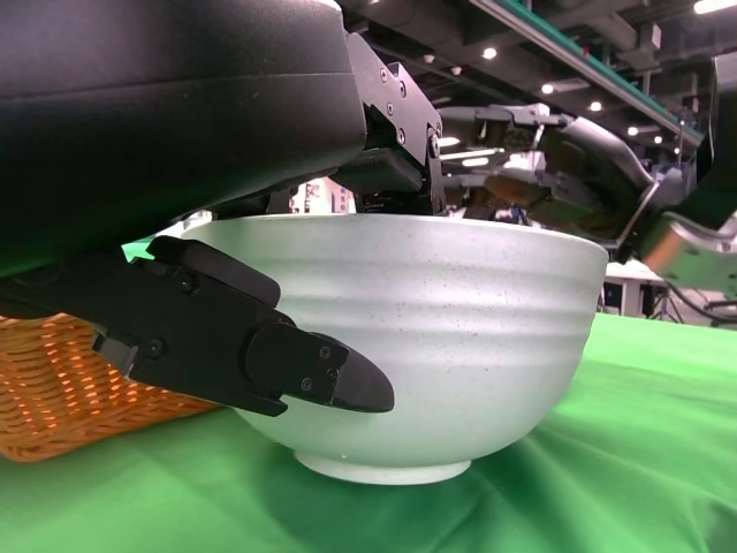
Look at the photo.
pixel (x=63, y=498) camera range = 8.0in
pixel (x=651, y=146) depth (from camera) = 254.2in
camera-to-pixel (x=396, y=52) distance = 227.6in
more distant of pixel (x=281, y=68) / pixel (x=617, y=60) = pixel (x=617, y=60)
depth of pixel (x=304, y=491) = 8.4in
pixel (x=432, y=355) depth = 5.9in
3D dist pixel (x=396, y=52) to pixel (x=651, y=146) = 153.6in
